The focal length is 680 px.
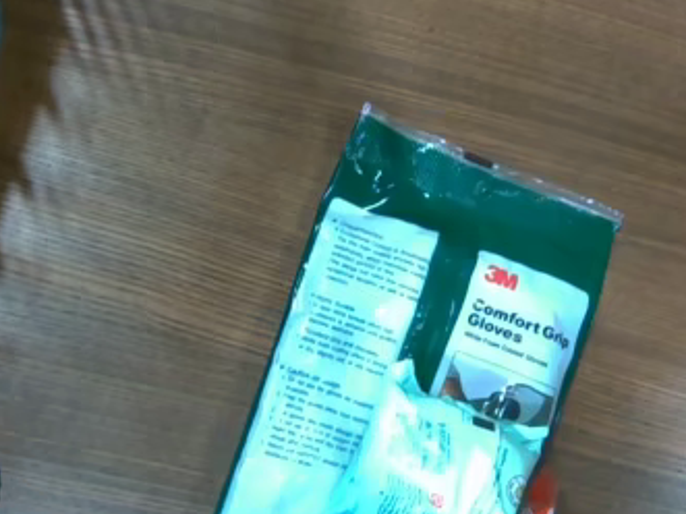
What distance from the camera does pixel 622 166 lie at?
0.333 meters

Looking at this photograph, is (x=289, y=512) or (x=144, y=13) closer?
(x=289, y=512)

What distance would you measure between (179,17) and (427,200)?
0.145 meters

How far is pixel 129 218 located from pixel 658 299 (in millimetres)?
256

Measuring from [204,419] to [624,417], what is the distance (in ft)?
0.648

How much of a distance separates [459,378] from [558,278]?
66 mm

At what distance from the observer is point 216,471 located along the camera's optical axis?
0.984 ft

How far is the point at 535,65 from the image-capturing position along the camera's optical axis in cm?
33.2

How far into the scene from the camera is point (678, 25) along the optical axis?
343 millimetres

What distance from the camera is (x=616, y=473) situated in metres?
0.322

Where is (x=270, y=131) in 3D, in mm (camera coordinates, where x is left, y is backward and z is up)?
(34, -313, 59)

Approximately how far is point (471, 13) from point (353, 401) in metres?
0.196

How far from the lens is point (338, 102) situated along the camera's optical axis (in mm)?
318

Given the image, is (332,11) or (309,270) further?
(332,11)

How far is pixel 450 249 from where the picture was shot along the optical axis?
0.304 metres

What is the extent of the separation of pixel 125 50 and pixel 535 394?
0.801 feet

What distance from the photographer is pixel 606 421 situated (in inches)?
12.72

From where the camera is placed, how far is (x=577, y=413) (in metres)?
0.322

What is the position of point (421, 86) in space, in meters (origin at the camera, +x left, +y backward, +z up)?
(-0.038, -0.324, 0.083)

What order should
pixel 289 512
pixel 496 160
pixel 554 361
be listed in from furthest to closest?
pixel 496 160, pixel 554 361, pixel 289 512

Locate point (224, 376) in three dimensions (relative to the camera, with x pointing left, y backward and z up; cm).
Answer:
(5.2, -30.3, -5.3)

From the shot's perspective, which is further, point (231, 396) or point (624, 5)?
point (624, 5)

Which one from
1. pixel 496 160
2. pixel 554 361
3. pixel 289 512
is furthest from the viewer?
pixel 496 160
